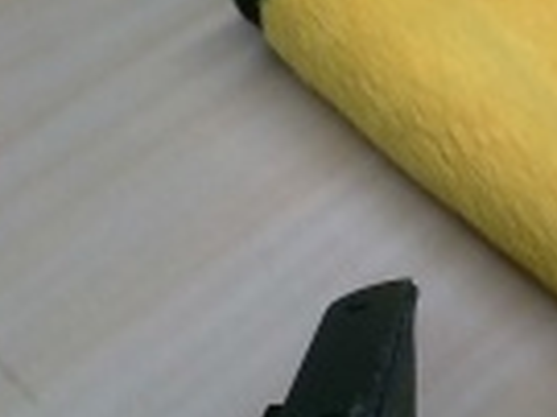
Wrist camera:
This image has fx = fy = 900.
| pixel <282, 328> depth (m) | 0.16 |
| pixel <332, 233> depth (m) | 0.17 |
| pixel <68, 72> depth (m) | 0.21 |
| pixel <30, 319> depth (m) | 0.17 |
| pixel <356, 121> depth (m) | 0.18 |
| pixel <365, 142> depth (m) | 0.19 |
